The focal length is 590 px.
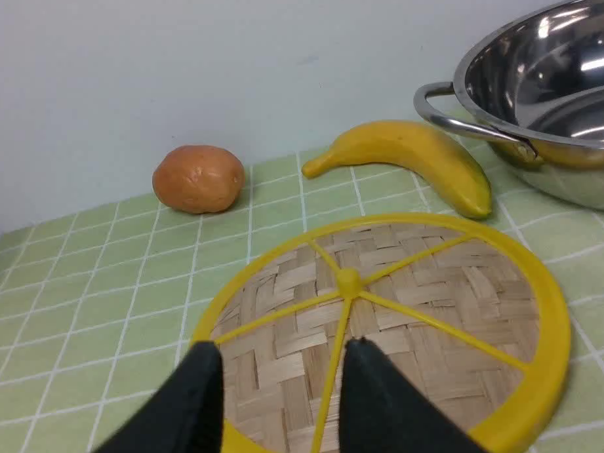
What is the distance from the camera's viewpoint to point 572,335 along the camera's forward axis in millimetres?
322

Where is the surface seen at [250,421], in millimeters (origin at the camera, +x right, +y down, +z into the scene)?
(-26, 100, 301)

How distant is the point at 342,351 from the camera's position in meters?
0.318

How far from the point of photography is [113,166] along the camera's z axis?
0.567 meters

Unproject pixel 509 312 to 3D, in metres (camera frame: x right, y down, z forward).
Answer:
(0.109, 0.046, 0.320)

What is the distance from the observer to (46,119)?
53.3 cm

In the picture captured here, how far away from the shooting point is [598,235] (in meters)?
0.380

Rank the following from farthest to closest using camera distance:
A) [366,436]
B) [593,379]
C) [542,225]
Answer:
[542,225] → [593,379] → [366,436]

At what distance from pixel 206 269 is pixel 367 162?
171mm

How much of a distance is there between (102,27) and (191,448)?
1.594ft

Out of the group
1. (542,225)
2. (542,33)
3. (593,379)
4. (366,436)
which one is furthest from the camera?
(542,33)

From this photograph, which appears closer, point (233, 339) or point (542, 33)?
point (233, 339)

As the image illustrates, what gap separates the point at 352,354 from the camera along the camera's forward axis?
4.27 inches

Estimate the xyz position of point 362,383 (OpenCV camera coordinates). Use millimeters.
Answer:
(10, 26, 96)

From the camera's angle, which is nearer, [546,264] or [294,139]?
[546,264]

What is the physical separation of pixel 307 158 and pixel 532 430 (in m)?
0.343

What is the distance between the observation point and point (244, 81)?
538mm

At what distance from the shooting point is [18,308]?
472 millimetres

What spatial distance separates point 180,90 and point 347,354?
465mm

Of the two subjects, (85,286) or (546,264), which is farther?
(85,286)

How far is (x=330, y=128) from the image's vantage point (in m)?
0.573

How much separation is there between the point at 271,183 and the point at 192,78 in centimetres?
11.8

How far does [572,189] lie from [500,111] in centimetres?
13.0
